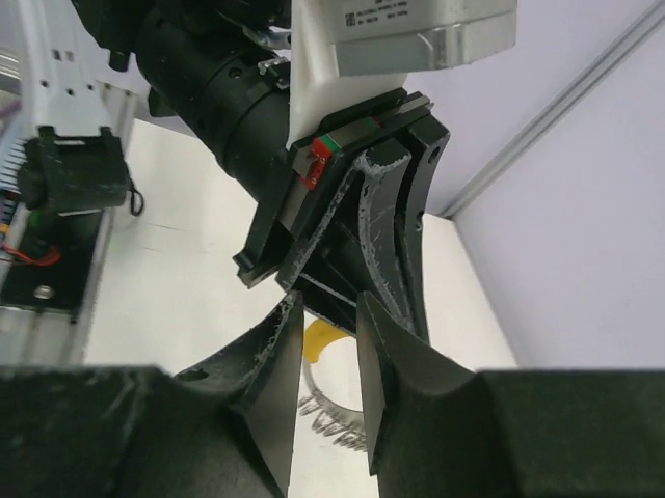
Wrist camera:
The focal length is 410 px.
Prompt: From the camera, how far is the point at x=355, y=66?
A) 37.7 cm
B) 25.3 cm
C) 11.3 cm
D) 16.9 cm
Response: C

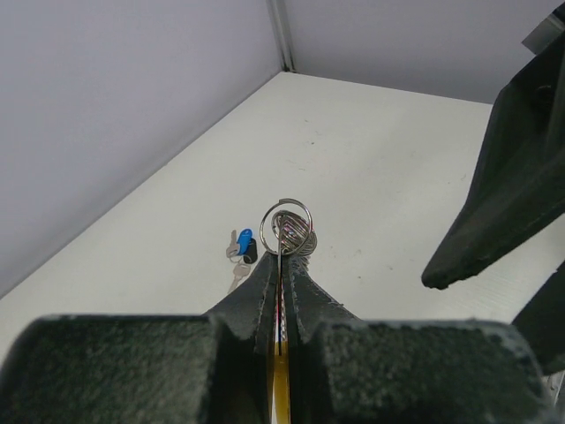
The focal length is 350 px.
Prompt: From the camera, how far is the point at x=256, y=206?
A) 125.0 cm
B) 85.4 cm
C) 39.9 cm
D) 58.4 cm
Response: D

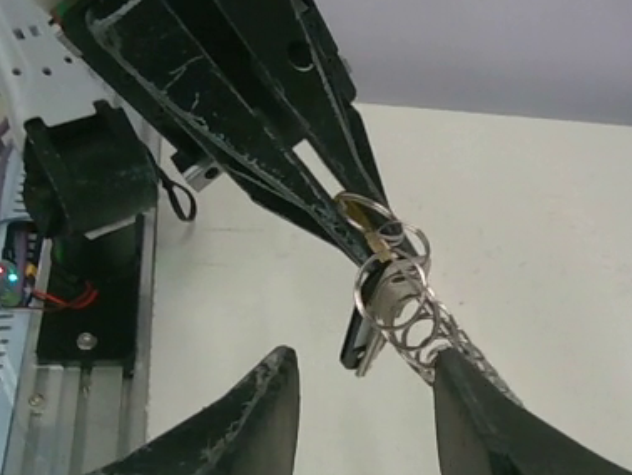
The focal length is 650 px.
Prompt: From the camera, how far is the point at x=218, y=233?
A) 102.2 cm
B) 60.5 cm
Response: B

